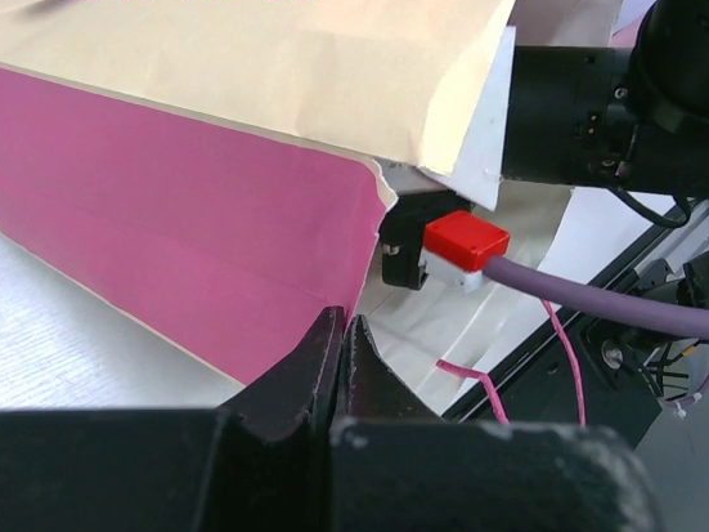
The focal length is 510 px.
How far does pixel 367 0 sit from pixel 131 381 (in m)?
0.274

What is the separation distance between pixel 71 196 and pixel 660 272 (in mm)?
629

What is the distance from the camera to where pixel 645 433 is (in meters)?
0.515

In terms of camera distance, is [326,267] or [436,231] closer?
[326,267]

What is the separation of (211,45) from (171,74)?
13mm

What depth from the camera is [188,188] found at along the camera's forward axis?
0.146m

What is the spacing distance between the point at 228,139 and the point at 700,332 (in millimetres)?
134

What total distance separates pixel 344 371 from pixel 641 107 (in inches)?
5.75

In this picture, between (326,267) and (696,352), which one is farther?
(696,352)

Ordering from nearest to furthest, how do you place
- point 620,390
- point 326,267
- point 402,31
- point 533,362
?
point 402,31 < point 326,267 < point 533,362 < point 620,390

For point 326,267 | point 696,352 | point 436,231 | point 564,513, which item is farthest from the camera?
point 696,352

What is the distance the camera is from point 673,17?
13.8 cm

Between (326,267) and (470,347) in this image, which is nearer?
(326,267)

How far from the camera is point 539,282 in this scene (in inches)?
5.60

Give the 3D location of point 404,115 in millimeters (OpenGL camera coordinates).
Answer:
(10, 31, -104)

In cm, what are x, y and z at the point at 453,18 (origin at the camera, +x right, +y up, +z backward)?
(2.2, 5.4, -10.9)

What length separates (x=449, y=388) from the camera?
0.210 metres

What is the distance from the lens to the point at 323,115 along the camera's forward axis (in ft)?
0.364

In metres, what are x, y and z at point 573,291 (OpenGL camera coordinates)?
(0.061, -0.007, -0.139)

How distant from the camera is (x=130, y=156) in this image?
0.154 meters

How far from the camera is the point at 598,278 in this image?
558mm

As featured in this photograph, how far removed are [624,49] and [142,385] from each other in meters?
0.307

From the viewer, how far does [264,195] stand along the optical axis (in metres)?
0.129
